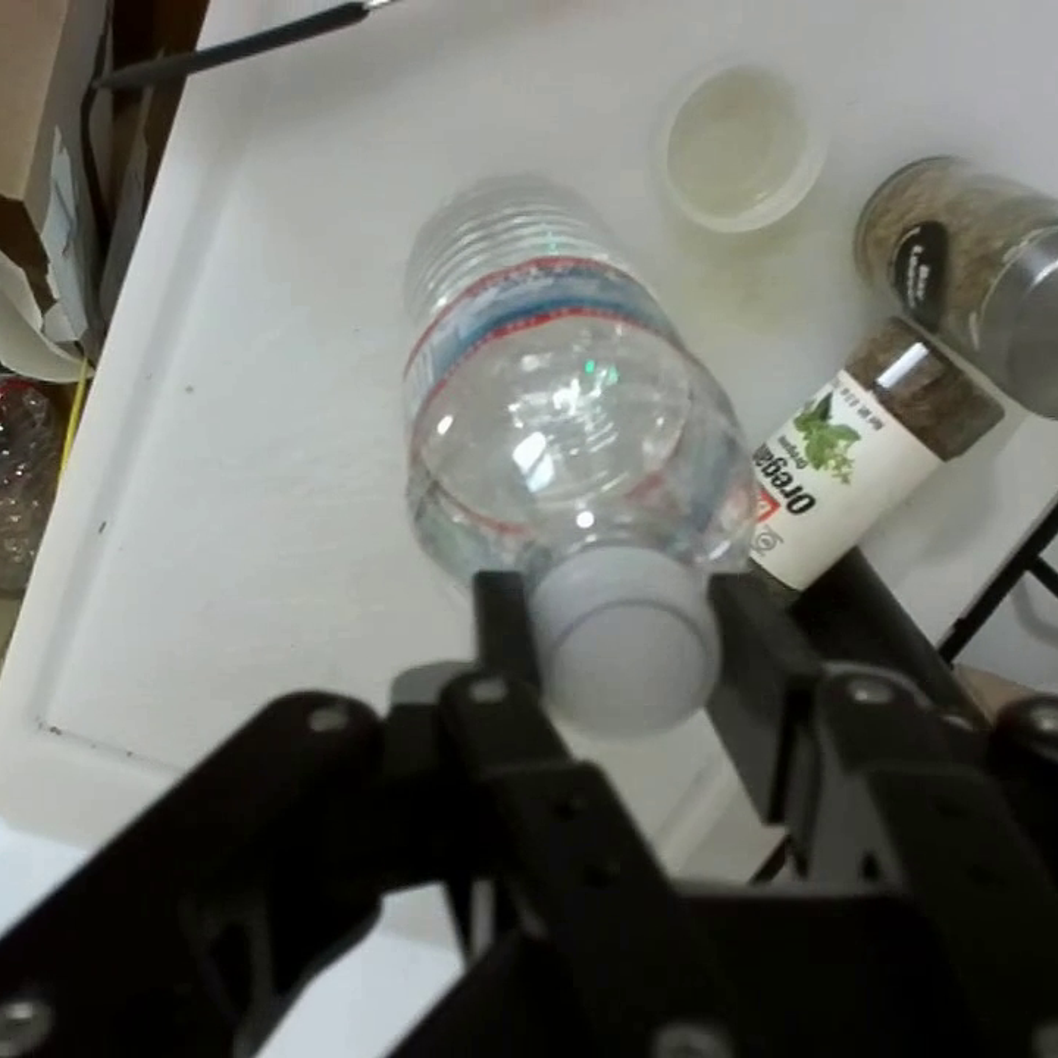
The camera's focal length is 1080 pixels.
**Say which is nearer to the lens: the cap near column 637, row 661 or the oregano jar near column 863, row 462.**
The cap.

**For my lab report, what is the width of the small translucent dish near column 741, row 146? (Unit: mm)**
About 44 mm.

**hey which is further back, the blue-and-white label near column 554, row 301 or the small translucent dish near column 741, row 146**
The small translucent dish.

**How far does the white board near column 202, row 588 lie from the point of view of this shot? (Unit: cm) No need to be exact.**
About 38 cm.

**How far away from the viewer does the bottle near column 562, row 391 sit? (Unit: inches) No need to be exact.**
About 7 in.

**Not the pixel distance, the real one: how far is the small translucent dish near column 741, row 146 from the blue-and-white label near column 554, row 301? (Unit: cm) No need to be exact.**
About 14 cm.

